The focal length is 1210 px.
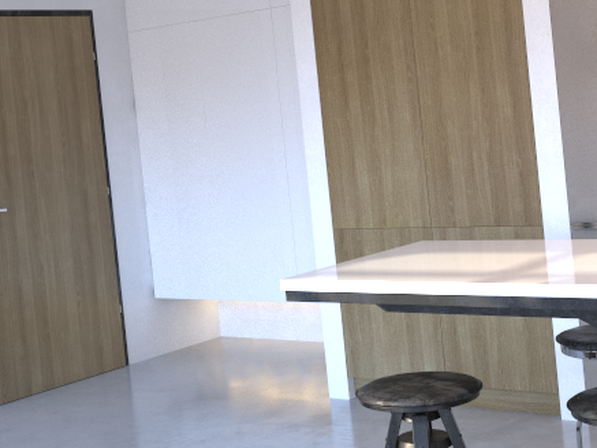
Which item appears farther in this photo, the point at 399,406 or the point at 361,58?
the point at 361,58

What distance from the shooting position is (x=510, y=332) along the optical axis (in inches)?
210

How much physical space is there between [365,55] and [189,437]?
6.31 feet

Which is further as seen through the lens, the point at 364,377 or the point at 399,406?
the point at 364,377

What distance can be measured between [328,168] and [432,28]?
0.89 meters

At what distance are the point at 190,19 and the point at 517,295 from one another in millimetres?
4134

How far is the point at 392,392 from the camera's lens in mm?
3367

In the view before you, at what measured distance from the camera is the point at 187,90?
23.2 feet

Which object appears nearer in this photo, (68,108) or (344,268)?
(344,268)

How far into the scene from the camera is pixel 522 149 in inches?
204

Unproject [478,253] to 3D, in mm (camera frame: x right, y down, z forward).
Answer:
(581, 93, 3933)

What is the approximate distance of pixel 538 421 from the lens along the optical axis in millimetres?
5246

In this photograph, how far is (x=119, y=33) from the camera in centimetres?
726

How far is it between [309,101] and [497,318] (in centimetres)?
138

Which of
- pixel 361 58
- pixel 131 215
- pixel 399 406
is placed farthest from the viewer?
pixel 131 215

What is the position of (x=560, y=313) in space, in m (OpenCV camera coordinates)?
(0.77, 0.26, 3.60)

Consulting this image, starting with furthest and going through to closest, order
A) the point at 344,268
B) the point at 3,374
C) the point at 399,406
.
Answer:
the point at 3,374 → the point at 344,268 → the point at 399,406

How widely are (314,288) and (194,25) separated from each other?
3.59m

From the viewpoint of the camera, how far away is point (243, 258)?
697 cm

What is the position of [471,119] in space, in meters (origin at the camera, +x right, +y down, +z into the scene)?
(0.76, -0.46, 5.30)

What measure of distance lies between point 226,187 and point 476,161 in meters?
2.05

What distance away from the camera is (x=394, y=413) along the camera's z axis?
344cm

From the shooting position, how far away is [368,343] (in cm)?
582
